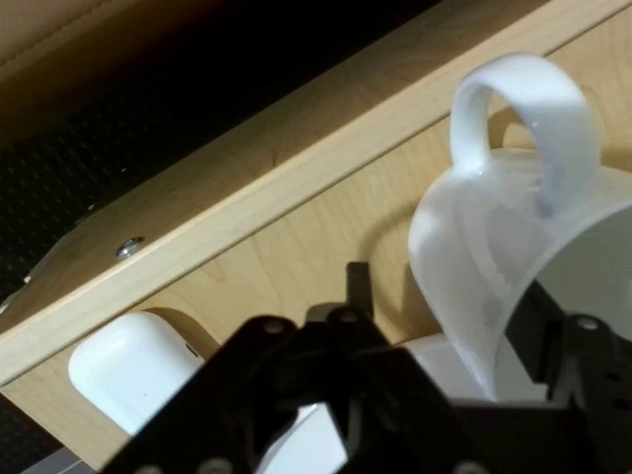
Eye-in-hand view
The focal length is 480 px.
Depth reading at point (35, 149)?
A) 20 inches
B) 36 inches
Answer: B
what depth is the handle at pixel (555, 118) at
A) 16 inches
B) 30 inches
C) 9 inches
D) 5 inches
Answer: D
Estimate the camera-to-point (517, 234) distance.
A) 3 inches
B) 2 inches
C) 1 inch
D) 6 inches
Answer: D
